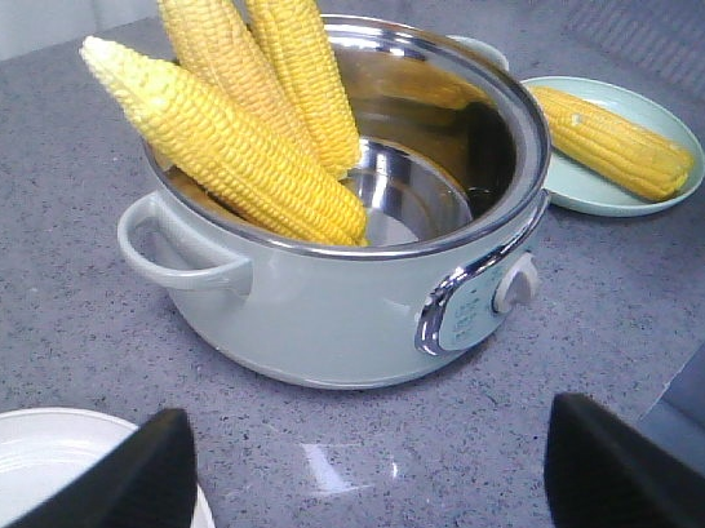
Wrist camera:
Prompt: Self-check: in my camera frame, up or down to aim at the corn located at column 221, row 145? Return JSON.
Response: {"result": "up"}

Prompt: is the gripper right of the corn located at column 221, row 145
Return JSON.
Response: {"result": true}

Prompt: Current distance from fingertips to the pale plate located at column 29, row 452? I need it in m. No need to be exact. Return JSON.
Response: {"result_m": 0.30}

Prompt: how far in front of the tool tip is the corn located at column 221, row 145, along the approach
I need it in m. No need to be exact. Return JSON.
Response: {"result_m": 0.23}

